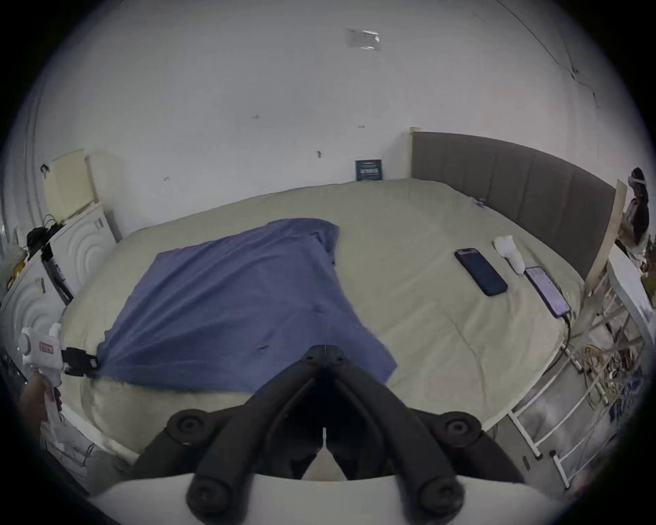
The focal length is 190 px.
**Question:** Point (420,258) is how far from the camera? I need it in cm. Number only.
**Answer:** 41.1

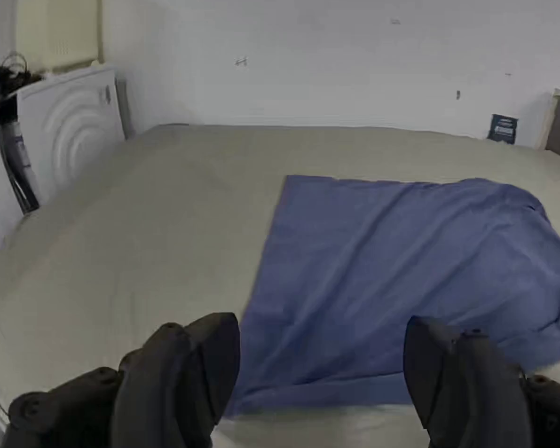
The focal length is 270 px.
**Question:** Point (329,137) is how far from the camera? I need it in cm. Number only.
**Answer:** 87.8

